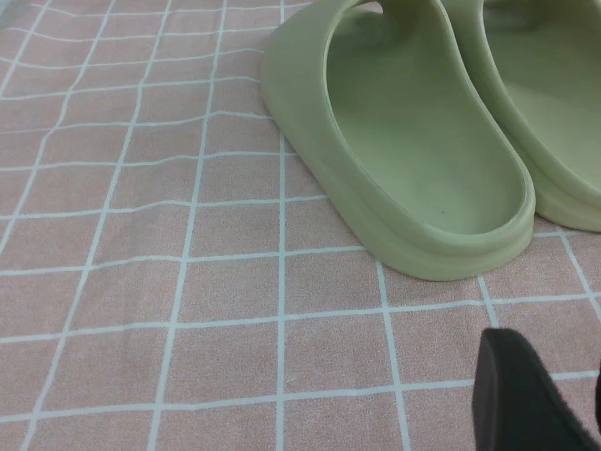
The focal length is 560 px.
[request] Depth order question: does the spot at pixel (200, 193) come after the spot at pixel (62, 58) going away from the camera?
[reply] Nope
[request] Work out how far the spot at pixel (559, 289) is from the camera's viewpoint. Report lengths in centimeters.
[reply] 26.2
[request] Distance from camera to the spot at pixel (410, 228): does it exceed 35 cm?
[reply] Nope
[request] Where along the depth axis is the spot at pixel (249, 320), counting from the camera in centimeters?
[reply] 26.2
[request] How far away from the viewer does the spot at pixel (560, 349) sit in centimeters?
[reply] 24.0
